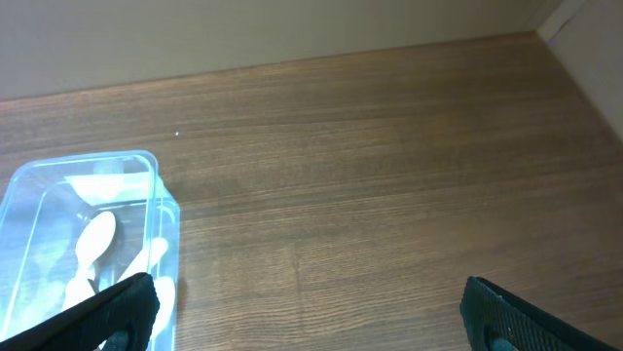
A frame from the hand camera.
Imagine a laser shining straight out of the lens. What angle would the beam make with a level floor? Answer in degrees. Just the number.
63
